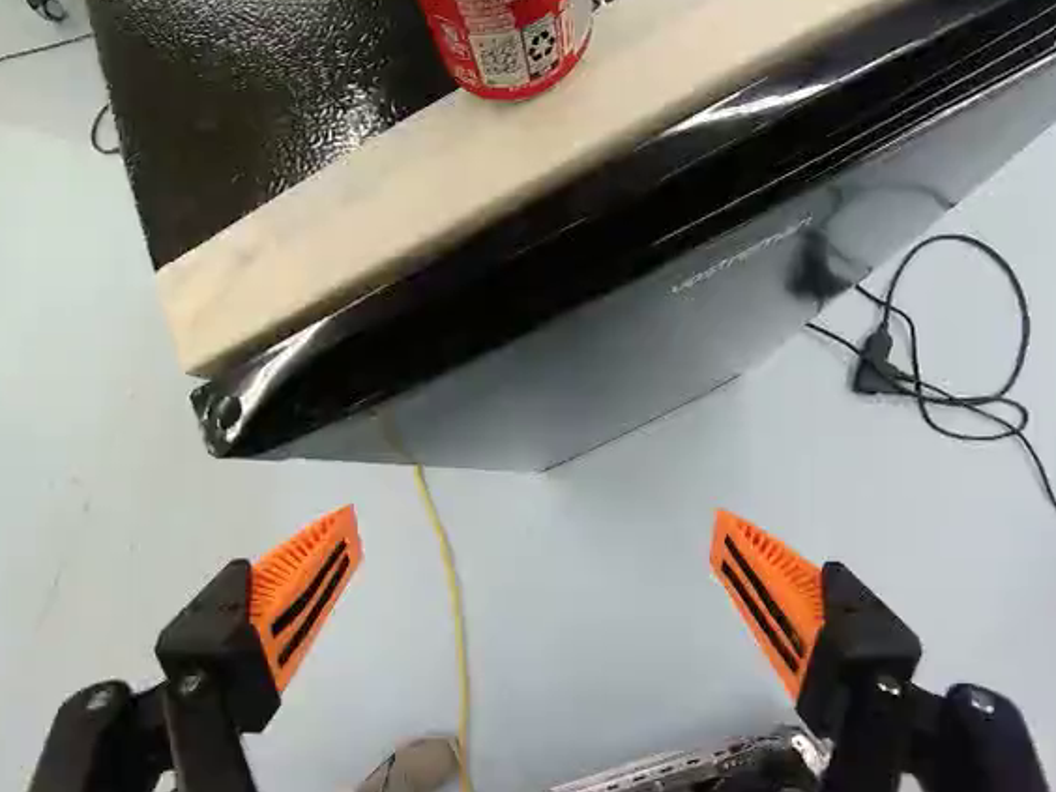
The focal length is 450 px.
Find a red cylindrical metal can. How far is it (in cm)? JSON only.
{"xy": [506, 12], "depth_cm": 13.2}
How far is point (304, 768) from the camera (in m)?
0.952
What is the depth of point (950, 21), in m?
0.151
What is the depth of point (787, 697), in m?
0.823
